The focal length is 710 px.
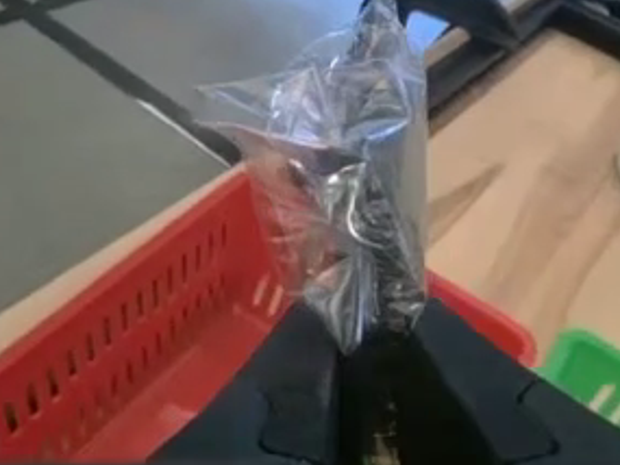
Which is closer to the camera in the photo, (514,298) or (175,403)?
(175,403)

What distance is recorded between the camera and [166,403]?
239mm

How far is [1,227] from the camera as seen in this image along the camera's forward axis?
1.37m

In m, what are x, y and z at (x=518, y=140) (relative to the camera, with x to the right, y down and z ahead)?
(0.120, -0.054, 0.404)

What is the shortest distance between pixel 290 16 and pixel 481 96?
1.87 meters

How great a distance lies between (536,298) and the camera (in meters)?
0.32

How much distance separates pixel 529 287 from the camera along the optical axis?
320 mm

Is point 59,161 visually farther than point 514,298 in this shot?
Yes

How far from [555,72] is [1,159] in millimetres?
1325

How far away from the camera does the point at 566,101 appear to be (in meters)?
0.45

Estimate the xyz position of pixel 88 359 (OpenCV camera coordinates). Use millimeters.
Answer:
(-65, 37, 206)

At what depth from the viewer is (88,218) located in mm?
1438

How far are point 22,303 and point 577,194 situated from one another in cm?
28.0

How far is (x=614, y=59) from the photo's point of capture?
0.50 meters

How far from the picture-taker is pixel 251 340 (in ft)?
0.86

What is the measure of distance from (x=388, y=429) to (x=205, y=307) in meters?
0.16

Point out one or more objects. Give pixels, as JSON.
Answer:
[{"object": "small clear packet", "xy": [349, 166]}]

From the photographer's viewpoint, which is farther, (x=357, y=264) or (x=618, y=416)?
(x=618, y=416)
